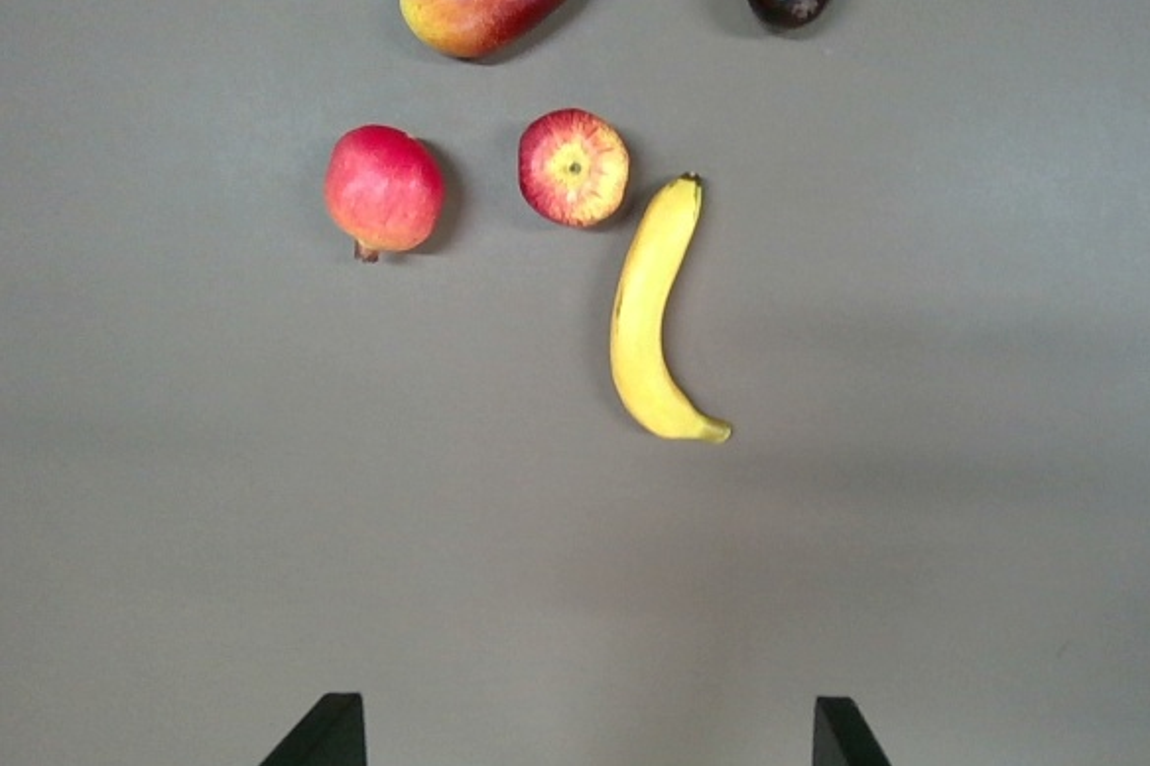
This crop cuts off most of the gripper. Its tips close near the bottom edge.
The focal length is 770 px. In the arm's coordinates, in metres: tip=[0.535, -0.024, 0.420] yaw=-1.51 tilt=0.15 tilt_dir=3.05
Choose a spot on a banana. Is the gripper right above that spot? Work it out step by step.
Banana: at (650, 394)
Where the gripper would land: (634, 405)
Gap right in the image ≈ 0.012 m
Gap up in the image ≈ 0.007 m
Image right, in the arm's axes = (cos(yaw), sin(yaw)) = (cos(-1.51), sin(-1.51)) = (0.061, -0.998)
Image up, in the arm's axes = (-sin(yaw), cos(yaw)) = (0.998, 0.061)
Move = gap right * image right + gap up * image up = 0.012 * (0.061, -0.998) + 0.007 * (0.998, 0.061) = (0.008, -0.012) m
Goal = tip + move = (0.535, -0.024) + (0.008, -0.012) = (0.543, -0.036) m
Length of the move = sqrt(0.008^2 + (-0.012)^2) = 0.014 m
Lined up (within 0.02 m)? 0.014 < 0.02, so yes
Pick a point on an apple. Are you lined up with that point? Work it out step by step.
Apple: at (575, 158)
Where the gripper would land: (634, 405)
Gap right in the image ≈ -0.032 m
Gap up in the image ≈ 0.162 m
Image right, in the arm's axes = (cos(yaw), sin(yaw)) = (cos(-1.51), sin(-1.51)) = (0.061, -0.998)
Image up, in the arm's axes = (-sin(yaw), cos(yaw)) = (0.998, 0.061)
Move = gap right * image right + gap up * image up = -0.032 * (0.061, -0.998) + 0.162 * (0.998, 0.061) = (0.160, 0.042) m
Goal = tip + move = (0.535, -0.024) + (0.160, 0.042) = (0.695, 0.018) m
Length of the move = sqrt(0.160^2 + 0.042^2) = 0.165 m
Lined up (within 0.02 m)? 0.165 >= 0.02, so no
